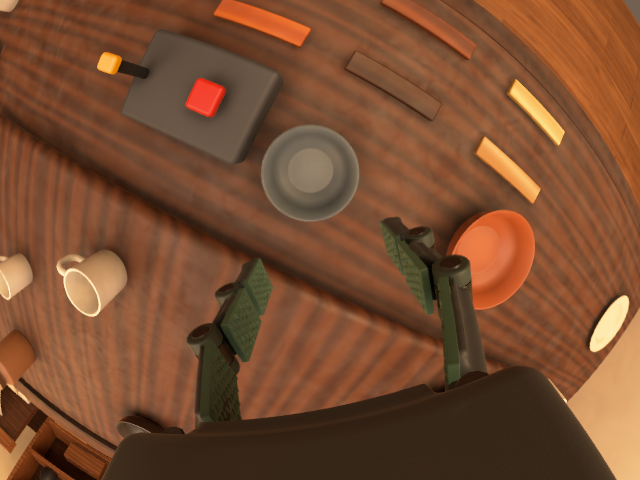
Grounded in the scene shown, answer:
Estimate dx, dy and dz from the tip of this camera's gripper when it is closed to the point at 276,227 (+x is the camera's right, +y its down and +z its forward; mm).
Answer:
(-61, -33, 209)

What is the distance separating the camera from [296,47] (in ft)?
0.98

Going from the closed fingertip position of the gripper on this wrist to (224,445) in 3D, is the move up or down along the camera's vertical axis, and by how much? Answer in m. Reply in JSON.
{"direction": "down", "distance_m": 0.021}

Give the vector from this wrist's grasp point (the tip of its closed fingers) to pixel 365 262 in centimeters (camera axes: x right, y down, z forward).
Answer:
(6.1, 1.5, 22.8)

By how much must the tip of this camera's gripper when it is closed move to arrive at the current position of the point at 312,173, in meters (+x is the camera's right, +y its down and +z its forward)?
(-0.012, -0.099, 0.179)

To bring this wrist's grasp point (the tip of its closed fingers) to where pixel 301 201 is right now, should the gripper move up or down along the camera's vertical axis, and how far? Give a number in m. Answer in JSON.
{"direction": "up", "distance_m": 0.064}

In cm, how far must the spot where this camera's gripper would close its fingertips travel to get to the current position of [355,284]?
24.9

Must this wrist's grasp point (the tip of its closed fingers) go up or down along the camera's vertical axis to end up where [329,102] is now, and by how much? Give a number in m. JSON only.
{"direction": "up", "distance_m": 0.186}

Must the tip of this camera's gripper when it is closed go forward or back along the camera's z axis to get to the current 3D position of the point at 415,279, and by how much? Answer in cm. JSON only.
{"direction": "back", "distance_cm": 4.7}

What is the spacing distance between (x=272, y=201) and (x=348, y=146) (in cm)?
10.5

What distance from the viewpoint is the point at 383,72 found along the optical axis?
0.990 feet

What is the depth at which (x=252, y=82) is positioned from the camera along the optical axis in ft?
0.89

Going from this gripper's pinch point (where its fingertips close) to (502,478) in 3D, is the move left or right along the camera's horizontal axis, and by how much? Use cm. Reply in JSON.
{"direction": "right", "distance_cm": 2.0}

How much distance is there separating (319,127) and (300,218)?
4.14 inches

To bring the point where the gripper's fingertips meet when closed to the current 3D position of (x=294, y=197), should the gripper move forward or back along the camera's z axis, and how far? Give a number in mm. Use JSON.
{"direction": "forward", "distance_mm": 181}

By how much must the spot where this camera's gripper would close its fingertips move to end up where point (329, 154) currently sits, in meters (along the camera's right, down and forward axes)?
(0.009, -0.121, 0.169)

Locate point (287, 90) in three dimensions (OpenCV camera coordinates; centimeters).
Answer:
(-4.0, -18.4, 31.8)

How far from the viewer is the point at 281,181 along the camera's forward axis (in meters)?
0.34

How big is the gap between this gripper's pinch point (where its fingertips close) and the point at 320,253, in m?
0.22

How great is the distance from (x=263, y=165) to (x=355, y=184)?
0.10 meters
